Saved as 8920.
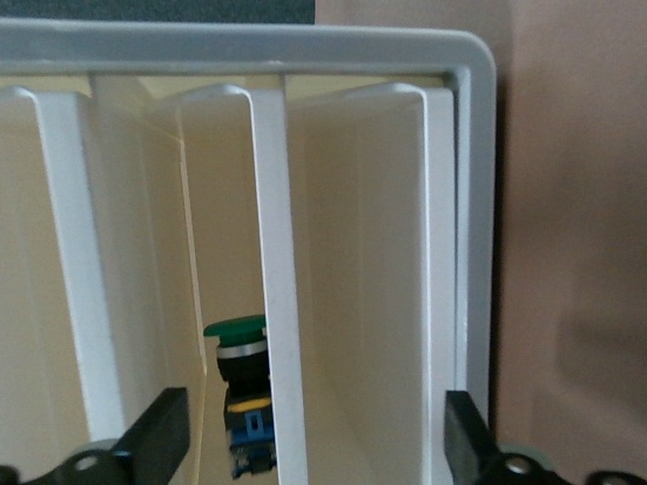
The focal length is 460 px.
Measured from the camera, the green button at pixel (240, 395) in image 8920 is 0.249 m away.
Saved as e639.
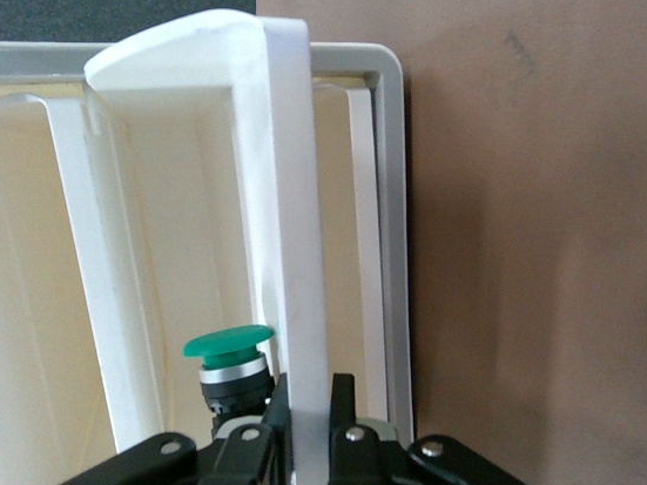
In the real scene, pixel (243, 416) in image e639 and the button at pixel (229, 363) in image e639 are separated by 0.018 m, point to point.
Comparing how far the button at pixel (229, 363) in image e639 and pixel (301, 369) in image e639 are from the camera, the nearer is pixel (301, 369) in image e639.
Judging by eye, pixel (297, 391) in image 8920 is 0.180 m from the camera.
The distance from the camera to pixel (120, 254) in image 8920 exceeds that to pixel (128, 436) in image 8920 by 0.062 m.
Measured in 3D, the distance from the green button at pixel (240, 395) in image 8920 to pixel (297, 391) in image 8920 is 0.080 m.
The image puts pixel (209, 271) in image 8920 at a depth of 0.508 m.
